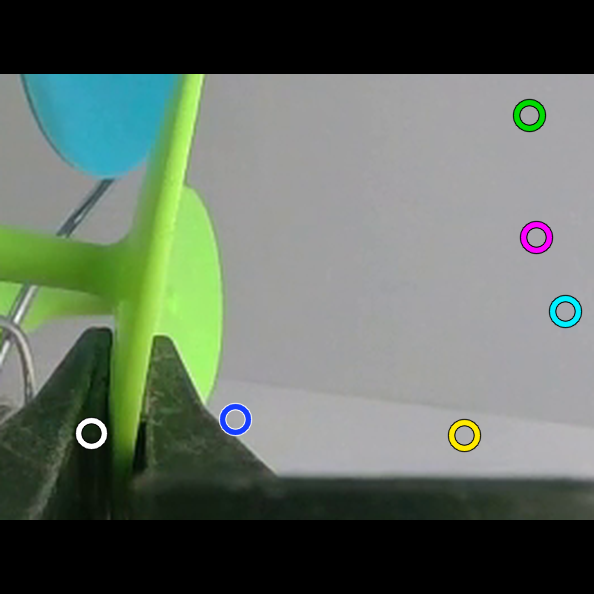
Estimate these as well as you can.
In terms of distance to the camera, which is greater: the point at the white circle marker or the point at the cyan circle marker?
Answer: The point at the cyan circle marker
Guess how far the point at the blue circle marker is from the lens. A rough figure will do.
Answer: Approx. 75 centimeters
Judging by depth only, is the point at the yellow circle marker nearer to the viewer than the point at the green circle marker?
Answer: No
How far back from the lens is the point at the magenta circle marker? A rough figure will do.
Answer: Approx. 62 centimeters
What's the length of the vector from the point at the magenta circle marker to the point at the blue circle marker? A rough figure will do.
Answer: Approx. 29 centimeters
